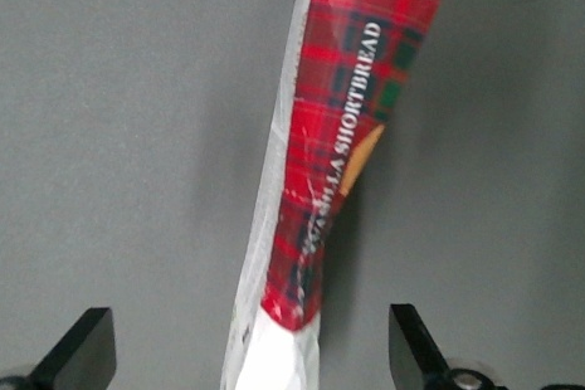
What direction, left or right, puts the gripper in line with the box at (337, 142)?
right
